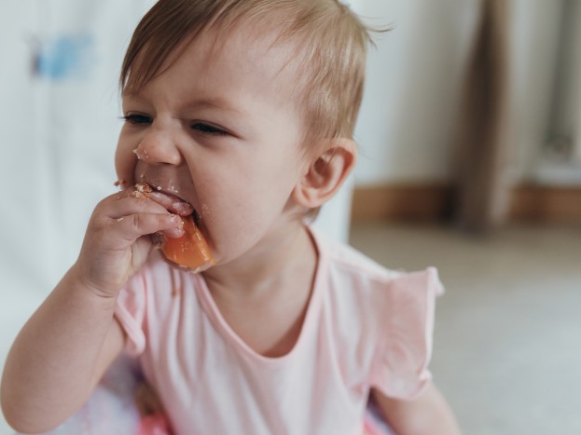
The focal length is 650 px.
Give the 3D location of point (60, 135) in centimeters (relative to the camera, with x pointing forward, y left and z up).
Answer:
(93, 33, 12)

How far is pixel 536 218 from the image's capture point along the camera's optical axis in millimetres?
1950

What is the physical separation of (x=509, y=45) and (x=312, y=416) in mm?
1327

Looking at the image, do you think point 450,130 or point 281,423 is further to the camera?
point 450,130

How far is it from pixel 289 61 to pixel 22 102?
535 mm

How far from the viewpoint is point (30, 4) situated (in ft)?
2.86

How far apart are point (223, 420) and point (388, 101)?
1236 millimetres

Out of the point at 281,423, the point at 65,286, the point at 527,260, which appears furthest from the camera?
the point at 527,260

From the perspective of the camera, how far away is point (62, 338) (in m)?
0.52

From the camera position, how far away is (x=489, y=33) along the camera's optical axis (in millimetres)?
1650

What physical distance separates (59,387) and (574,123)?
5.37ft

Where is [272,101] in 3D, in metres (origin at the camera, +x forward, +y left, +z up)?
(0.52, 0.01, 0.09)

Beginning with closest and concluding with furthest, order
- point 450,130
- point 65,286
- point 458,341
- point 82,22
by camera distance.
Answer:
point 65,286
point 82,22
point 458,341
point 450,130

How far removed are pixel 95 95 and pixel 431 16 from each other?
1044mm

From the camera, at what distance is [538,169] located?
75.0 inches

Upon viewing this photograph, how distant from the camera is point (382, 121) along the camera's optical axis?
1726mm

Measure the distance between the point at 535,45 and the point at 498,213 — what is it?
488 millimetres

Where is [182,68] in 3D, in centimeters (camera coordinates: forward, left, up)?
(50, 8, 11)

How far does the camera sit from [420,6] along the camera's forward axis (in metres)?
1.65

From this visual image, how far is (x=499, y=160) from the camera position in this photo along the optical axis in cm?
171

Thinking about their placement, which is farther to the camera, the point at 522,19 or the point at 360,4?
the point at 522,19

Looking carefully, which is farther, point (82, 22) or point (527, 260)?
point (527, 260)

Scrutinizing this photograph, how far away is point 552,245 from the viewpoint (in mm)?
1685
